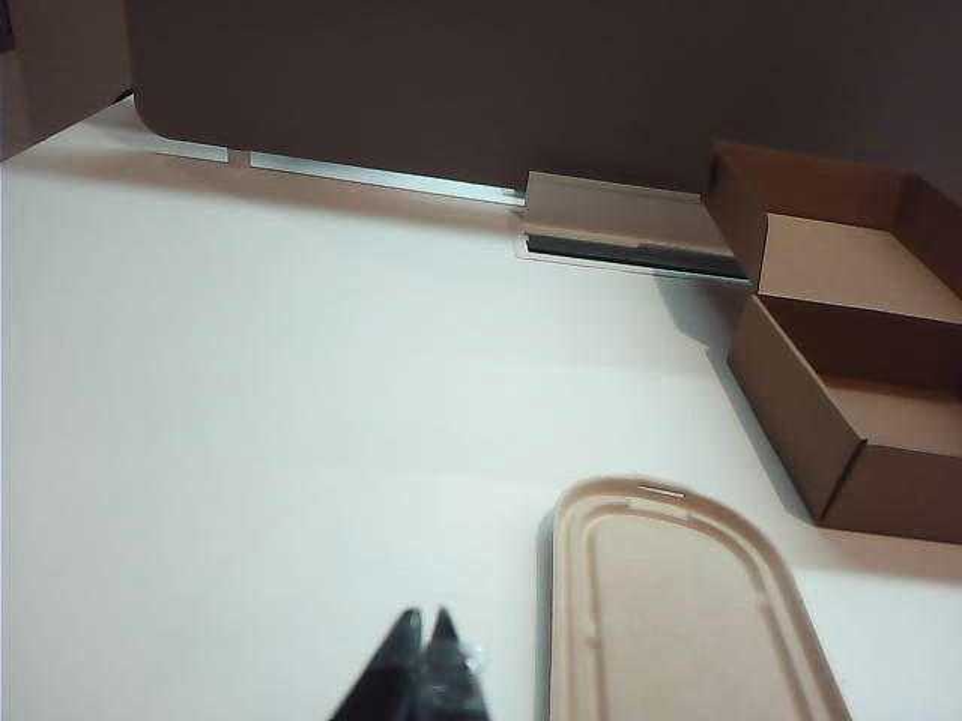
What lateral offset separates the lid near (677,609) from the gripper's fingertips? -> Best guess: 96 mm right.
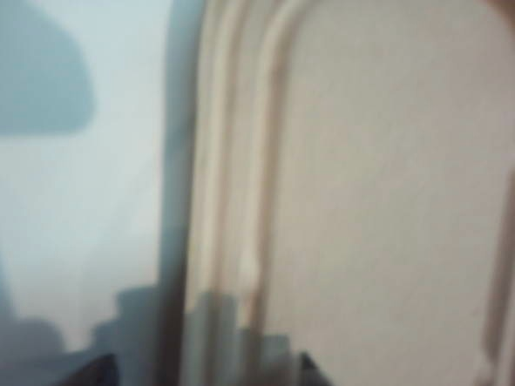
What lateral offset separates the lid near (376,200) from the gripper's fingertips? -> Best guess: 48 mm right.
